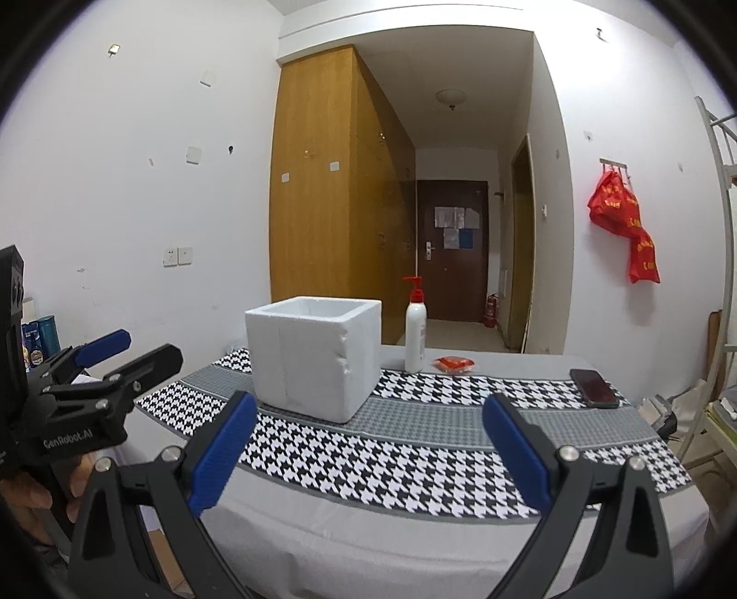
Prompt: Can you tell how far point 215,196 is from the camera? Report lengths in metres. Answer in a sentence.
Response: The camera is separated from point 215,196 by 1.282 m.

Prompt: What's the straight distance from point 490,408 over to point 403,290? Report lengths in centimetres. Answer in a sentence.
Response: In the real scene, point 490,408 and point 403,290 are separated by 319.8 cm, point to point.

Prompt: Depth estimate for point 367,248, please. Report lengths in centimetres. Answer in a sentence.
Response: The depth of point 367,248 is 195.5 cm.

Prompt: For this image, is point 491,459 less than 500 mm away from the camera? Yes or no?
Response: Yes.

